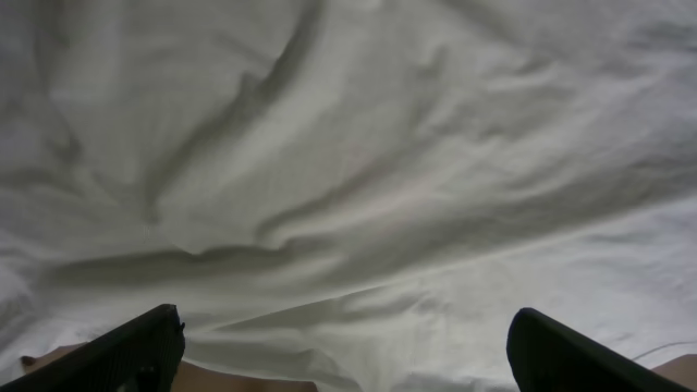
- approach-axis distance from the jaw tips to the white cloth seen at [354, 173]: 13.7 centimeters
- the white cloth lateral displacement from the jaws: 0.5 centimeters right
